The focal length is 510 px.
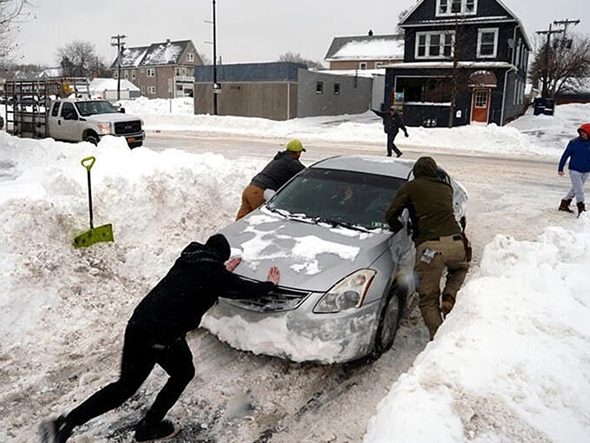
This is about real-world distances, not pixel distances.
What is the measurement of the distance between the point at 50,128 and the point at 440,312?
17.2 m

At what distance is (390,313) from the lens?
4568mm

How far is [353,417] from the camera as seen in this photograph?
383 centimetres

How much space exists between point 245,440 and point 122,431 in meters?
0.90

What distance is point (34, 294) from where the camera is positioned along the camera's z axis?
548cm

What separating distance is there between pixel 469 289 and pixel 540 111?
1635 inches

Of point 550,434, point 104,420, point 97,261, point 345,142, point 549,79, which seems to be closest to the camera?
point 550,434

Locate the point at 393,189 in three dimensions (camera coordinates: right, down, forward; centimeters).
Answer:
(108, -35, 561)

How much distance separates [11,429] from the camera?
12.1 ft

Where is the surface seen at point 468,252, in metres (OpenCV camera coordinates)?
(1.91, 0.34, 5.60)

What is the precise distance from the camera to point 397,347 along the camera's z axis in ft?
15.8

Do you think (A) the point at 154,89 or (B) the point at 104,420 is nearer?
(B) the point at 104,420

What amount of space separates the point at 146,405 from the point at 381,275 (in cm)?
217

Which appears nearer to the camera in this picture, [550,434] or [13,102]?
[550,434]

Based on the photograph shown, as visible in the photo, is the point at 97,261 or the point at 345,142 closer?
the point at 97,261

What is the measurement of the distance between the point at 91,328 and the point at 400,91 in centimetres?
3091

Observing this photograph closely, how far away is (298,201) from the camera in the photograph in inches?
227

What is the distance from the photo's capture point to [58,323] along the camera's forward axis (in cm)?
522

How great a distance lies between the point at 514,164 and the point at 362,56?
50.5 metres

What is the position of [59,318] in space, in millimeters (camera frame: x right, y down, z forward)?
(-2430, 999, 5303)

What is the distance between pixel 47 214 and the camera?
6594 millimetres

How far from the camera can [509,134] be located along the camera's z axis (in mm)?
22589

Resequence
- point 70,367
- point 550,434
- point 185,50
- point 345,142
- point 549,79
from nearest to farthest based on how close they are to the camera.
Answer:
point 550,434
point 70,367
point 345,142
point 549,79
point 185,50
